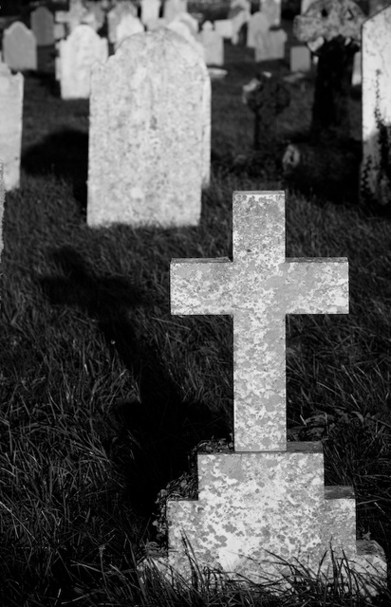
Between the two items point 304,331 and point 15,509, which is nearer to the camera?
point 15,509

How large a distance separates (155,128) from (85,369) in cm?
330

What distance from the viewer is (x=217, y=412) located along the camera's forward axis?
3598mm

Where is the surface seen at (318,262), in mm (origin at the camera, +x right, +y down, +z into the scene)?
(327, -110, 2598)

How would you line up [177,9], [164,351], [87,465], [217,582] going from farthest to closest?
[177,9] → [164,351] → [87,465] → [217,582]

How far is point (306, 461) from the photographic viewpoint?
2607 mm

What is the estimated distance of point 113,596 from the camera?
2504 millimetres

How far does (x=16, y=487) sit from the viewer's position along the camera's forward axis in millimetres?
3014

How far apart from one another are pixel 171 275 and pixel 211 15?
28.4m

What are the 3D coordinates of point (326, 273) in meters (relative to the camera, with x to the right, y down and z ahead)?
(0.35, -0.08, 2.61)

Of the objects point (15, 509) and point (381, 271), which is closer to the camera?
point (15, 509)

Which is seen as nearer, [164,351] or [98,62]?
[164,351]

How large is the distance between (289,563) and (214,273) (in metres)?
0.81

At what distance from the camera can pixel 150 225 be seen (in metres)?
6.79

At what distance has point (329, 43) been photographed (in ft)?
28.8

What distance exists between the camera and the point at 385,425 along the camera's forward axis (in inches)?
132

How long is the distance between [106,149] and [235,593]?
4.72 m

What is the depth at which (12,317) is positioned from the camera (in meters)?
4.66

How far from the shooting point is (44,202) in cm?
729

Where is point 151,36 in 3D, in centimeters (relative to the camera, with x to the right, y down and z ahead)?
(-30, -183, 670)

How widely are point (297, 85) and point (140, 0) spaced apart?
11877mm

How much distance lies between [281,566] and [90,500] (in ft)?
2.20

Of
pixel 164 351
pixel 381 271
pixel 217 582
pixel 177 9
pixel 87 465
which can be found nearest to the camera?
pixel 217 582
